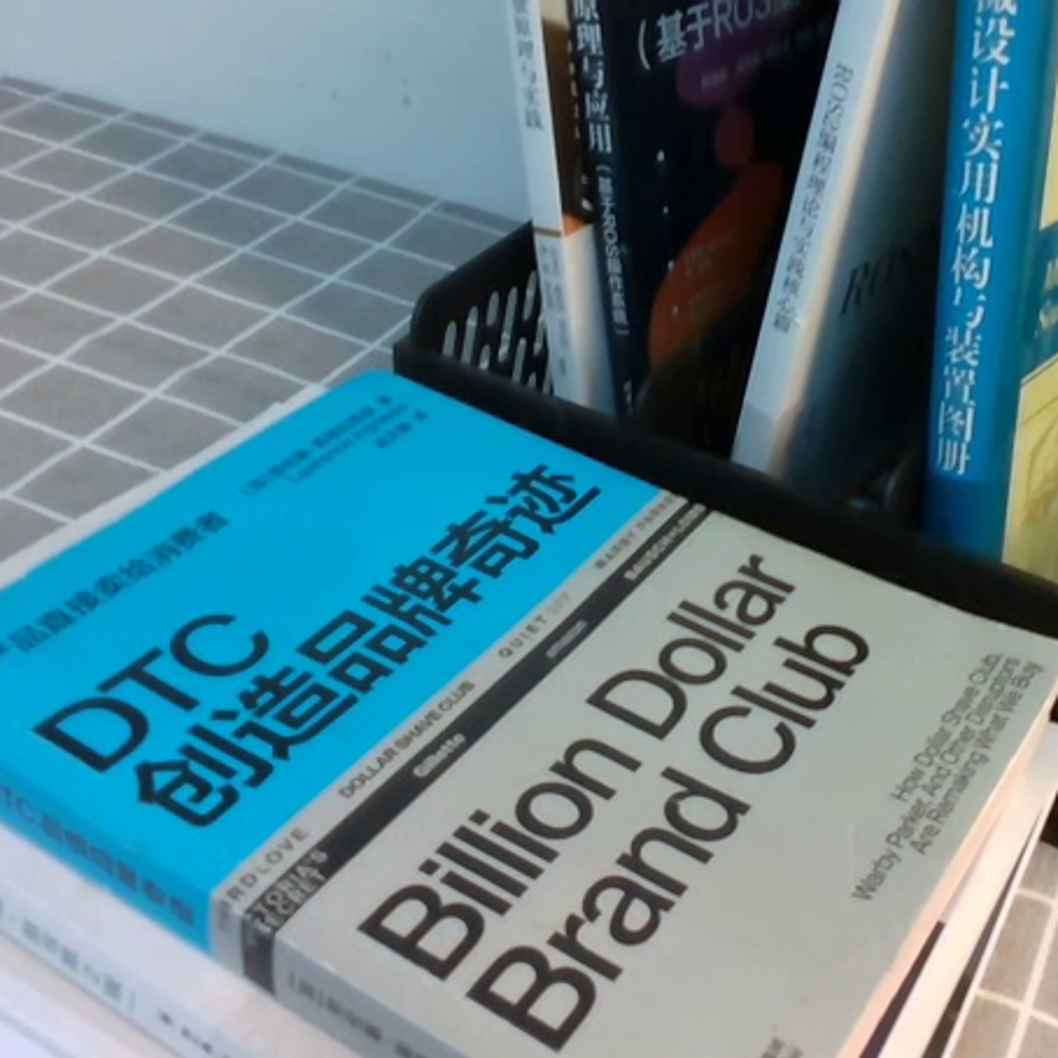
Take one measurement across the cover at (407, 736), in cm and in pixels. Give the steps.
Real size ~ 23.6 cm
Endpoints: (20, 581), (920, 943)
Size in pixels = sqrt((920 - 20)**2 + (943 - 581)**2) = 970 px
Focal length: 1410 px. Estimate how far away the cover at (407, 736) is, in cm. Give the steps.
Depth = focal length * real size / size in pixels = 1410 * 23.6 / 970 = 34.3 cm
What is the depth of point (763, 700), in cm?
34.5
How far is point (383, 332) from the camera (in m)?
0.623
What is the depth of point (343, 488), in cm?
39.5
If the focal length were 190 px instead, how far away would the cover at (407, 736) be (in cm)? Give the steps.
Depth = focal length * real size / size in pixels = 190 * 23.6 / 970 = 4.6 cm
